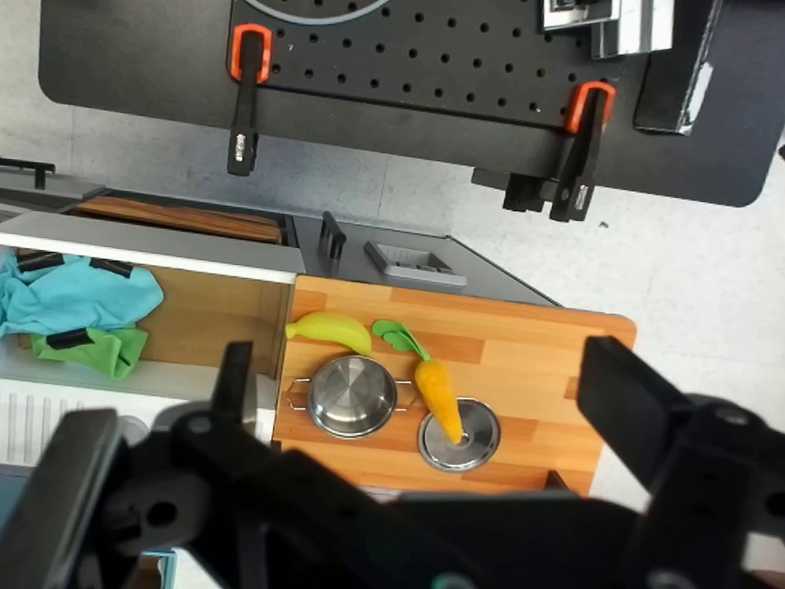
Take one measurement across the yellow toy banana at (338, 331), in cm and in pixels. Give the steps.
Real size ≈ 8.9 cm
Endpoints: (293, 322), (371, 338)
Size in the image = √((371 − 293)² + (338 − 322)²) = 80 px
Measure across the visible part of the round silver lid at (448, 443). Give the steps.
Real size ≈ 10.0 cm
Endpoints: (423, 457), (496, 418)
Size in the image = √((496 − 423)² + (457 − 418)²) = 83 px
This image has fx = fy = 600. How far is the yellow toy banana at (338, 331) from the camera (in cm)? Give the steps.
Distance = focal length × real size / size in the image = 600 × 8.9 / 80 = 66.8 cm
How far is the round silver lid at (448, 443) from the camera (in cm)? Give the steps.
Distance = focal length × real size / size in the image = 600 × 10.0 / 83 = 72.3 cm
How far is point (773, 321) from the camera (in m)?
1.36
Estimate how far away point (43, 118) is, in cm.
116.9
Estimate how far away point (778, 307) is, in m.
1.35
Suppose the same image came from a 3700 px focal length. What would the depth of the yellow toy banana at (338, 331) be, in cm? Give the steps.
Distance = focal length × real size / size in the image = 3700 × 8.9 / 80 = 411.6 cm
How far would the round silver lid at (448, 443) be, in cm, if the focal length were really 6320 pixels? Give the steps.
Distance = focal length × real size / size in the image = 6320 × 10.0 / 83 = 761.4 cm
